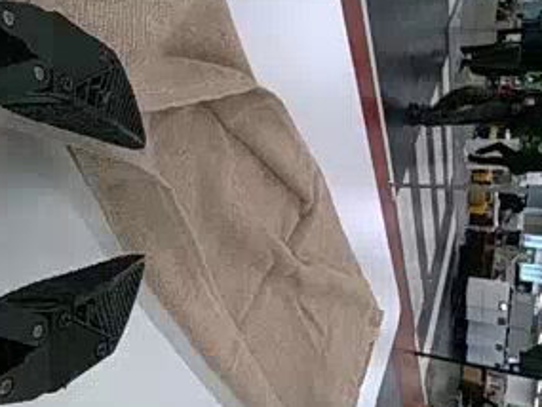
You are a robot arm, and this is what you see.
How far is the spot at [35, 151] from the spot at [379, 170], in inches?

132.3 inches

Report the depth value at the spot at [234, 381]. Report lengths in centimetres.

39.2 centimetres

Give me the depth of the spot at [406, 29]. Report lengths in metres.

3.908 metres

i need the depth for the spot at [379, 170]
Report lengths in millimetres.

3437 millimetres

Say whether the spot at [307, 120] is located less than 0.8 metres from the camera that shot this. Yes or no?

yes

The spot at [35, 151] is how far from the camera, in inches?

10.2 inches

